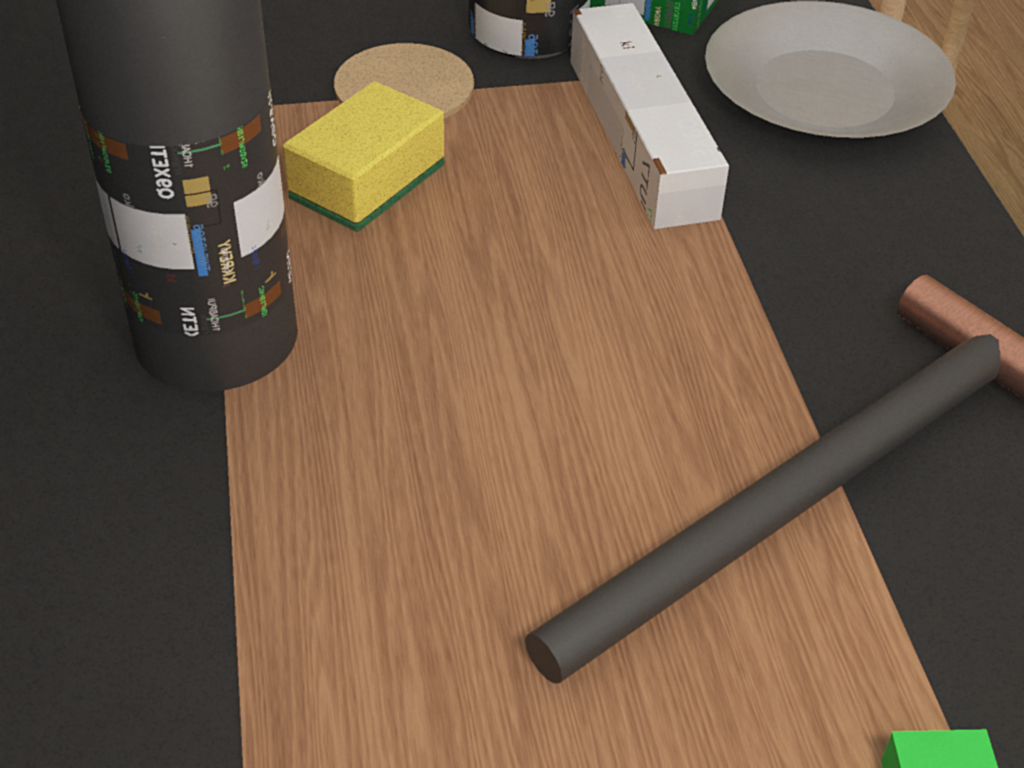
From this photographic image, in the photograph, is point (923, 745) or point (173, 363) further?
point (173, 363)

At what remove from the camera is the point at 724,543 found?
66.1 centimetres

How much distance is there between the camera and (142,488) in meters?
0.708

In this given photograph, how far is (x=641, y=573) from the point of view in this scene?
25.36 inches

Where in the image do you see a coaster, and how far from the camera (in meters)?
(409, 75), 0.962 meters

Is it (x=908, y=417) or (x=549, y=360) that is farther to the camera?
(x=549, y=360)

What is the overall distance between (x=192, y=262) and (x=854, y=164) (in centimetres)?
43.5

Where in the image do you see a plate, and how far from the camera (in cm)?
(830,69), 97.9 cm

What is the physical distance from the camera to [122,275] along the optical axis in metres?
0.721

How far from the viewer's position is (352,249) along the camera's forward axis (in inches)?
33.04

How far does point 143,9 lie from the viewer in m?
0.597

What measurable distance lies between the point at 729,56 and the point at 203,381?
435mm

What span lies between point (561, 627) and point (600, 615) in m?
0.019

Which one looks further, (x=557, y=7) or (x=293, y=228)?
(x=557, y=7)

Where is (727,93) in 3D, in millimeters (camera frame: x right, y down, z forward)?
(138, -186, 925)

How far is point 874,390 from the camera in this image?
767 mm

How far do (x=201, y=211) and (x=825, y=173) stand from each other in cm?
41.3

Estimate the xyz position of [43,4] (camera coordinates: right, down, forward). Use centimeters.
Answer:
(-33.2, -26.9, 102.5)

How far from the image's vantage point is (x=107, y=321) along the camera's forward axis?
792 millimetres
